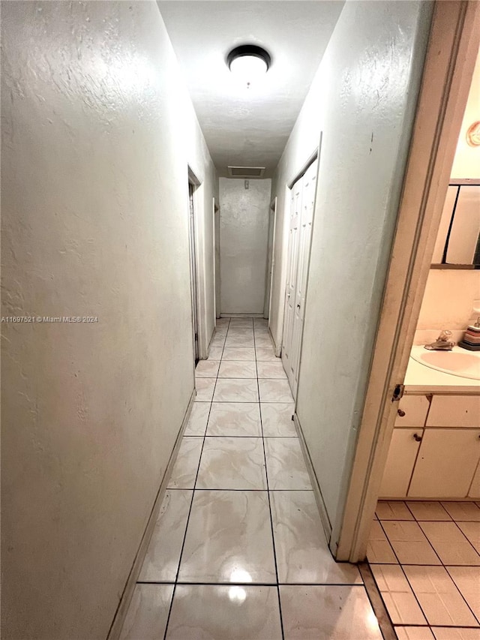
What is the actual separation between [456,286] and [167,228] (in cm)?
179

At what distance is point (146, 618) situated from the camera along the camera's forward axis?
1.00 metres

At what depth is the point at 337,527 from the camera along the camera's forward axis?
1170 millimetres

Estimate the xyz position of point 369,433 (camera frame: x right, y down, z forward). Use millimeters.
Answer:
(503, 440, 988)

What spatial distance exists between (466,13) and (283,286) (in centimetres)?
249

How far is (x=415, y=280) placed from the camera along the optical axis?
2.71 ft

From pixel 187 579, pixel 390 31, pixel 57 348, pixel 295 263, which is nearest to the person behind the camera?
pixel 57 348

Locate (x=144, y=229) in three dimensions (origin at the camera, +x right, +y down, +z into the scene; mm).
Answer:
(-422, -401, 1122)

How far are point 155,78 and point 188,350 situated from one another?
1.66 meters

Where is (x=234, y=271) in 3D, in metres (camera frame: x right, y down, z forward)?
(-0.11, -0.92, 4.81)

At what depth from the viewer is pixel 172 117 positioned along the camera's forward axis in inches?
59.3

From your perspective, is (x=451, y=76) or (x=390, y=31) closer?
(x=451, y=76)

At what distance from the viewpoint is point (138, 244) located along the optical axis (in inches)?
41.8

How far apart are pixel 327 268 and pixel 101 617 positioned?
169 centimetres

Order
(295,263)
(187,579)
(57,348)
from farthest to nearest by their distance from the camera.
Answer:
(295,263), (187,579), (57,348)

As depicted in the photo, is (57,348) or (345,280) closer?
(57,348)

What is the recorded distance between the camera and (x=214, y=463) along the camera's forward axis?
1708 millimetres

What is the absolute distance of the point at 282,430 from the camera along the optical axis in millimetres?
2016

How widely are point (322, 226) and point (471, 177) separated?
856 millimetres

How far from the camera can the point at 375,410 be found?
959 mm

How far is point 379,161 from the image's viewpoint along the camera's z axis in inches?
34.1

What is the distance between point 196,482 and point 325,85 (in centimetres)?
246

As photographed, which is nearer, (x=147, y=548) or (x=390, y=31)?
(x=390, y=31)
